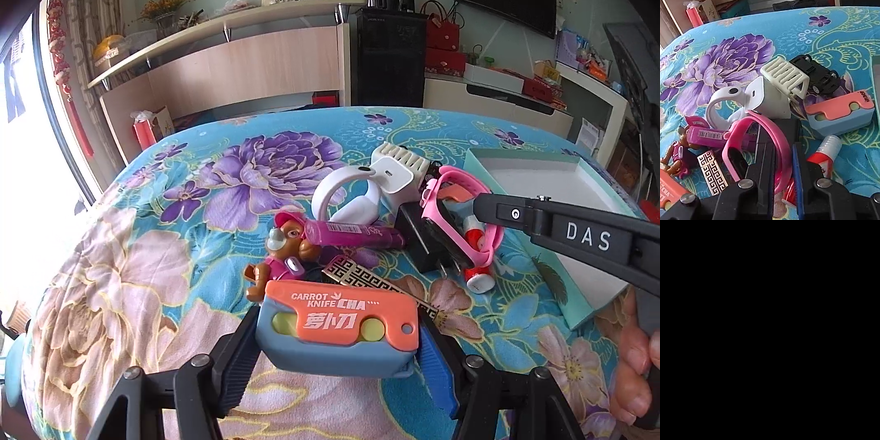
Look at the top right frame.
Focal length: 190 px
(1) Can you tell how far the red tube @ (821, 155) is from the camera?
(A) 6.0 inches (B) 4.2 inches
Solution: A
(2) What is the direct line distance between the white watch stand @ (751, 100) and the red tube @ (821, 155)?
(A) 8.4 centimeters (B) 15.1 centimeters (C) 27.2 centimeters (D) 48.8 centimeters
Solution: A
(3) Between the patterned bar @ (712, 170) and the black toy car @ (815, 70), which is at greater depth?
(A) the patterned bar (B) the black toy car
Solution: B
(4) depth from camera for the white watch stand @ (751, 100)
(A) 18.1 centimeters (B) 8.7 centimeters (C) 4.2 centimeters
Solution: A
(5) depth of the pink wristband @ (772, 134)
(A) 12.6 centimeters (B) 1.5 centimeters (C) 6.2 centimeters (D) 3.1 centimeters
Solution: A
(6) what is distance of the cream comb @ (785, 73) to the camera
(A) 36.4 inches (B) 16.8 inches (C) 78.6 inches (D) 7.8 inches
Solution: D
